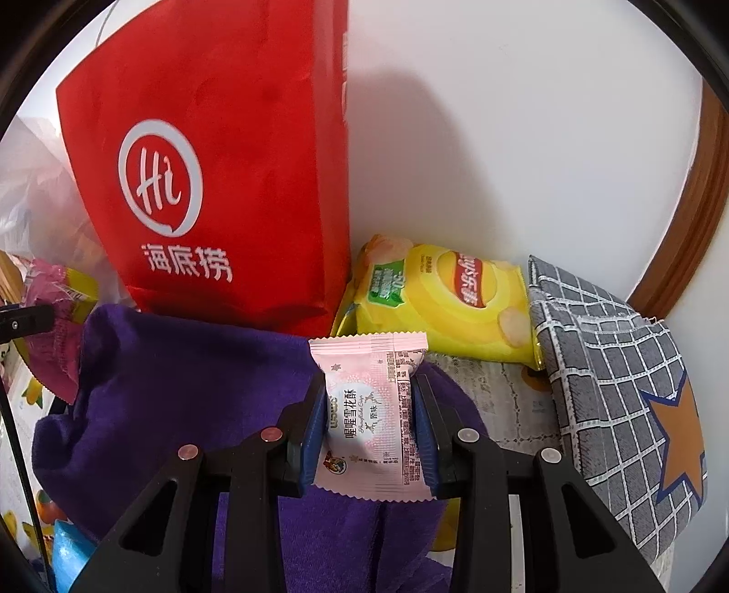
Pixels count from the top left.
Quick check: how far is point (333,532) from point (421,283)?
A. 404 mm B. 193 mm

B.

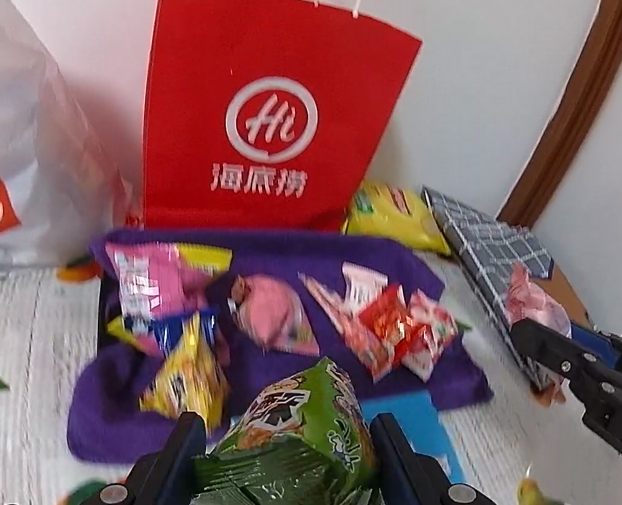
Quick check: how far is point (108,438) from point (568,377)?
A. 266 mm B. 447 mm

A.

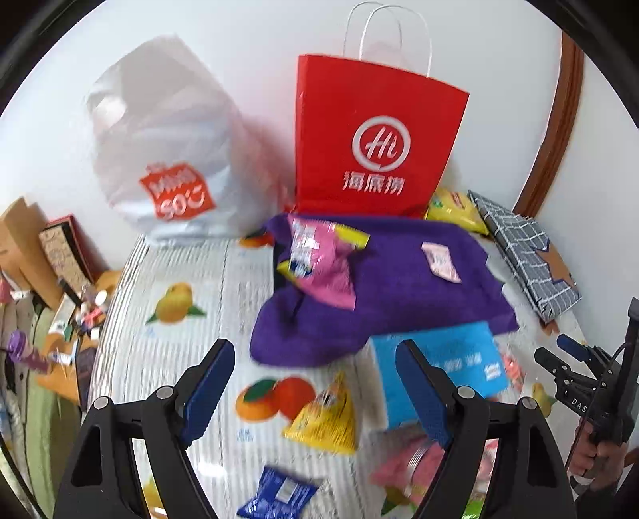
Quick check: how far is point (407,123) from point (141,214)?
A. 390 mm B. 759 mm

A.

